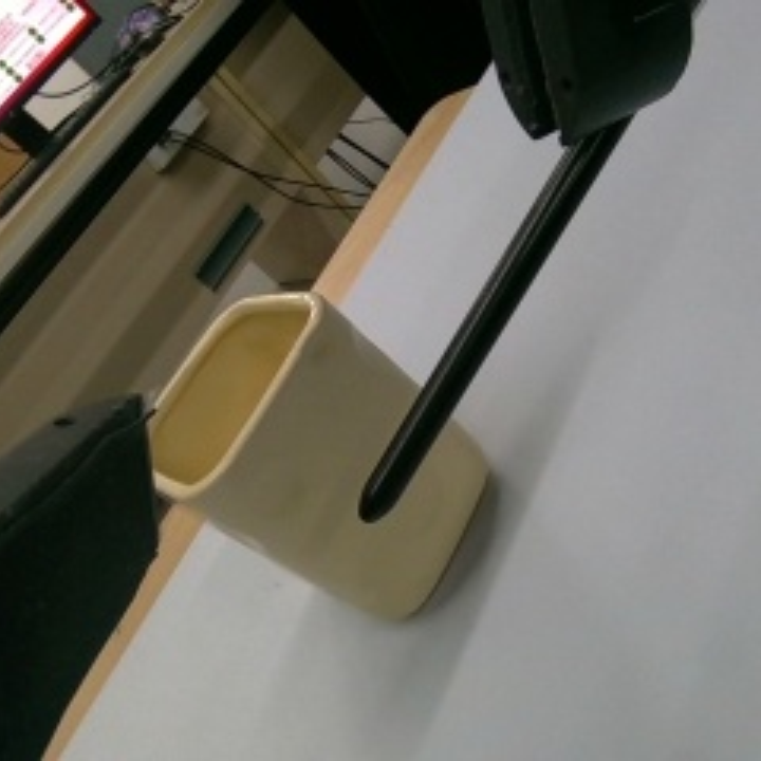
how wide would u say the cup at x=283, y=404 is
Answer:
7.8 cm
What is the distance between the camera and the black rod at x=581, y=163?
Answer:
12.4 cm
Give the true size of the cup at x=283, y=404 along its longest axis.
Answer:
12.7 cm
Please report the distance between the lens and the cup at x=283, y=404.
Answer:
21.5 cm
distance from the black rod at x=581, y=163 to the cup at x=283, y=404?
Answer:
12.3 cm
